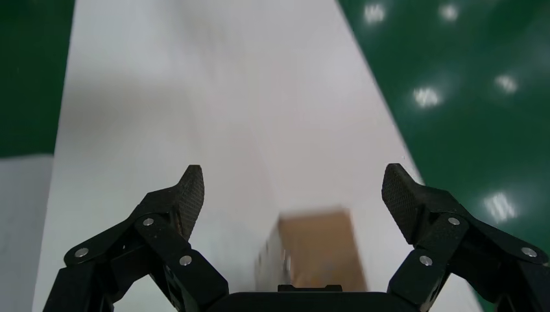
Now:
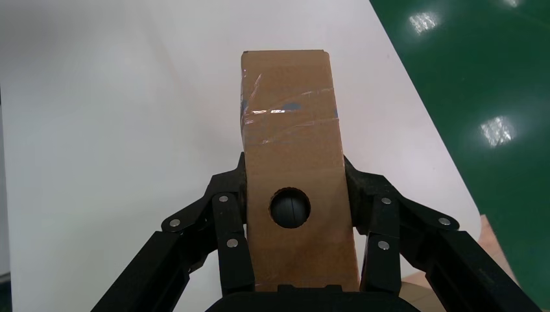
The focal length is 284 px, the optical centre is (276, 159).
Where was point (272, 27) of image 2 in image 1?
[299, 121]
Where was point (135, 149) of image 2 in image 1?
hidden
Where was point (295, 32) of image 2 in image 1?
[319, 127]
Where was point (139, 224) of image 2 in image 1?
out of view
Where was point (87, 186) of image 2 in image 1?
hidden
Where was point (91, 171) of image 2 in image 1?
hidden
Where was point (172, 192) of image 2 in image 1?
hidden
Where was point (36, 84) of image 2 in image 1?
[81, 162]
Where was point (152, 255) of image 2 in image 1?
on the gripper
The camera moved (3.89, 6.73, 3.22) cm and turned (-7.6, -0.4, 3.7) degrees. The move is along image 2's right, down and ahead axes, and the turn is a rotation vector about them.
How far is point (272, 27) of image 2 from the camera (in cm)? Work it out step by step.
Same point in image 1: (299, 121)
Lens distortion: small
Corrected for the turn = (299, 121) rotated by (7.6, 0.4, -3.7) degrees = (298, 80)
Parallax in y = 80 − 27 = 53 px
Pixels from centre = 80 − 159 = -79 px
Depth = (focal length × move down − pixels from centre × move ahead) / parallax = (284 × 6.73 − (-79) × 3.22) / 53 = (1911.32 − (-254.38)) / 53 = 2165.7 / 53 = 40.9 cm
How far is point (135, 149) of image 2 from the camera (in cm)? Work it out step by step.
Same point in image 1: hidden, so can't triangulate
Depth by eye ≈ 35.2 cm
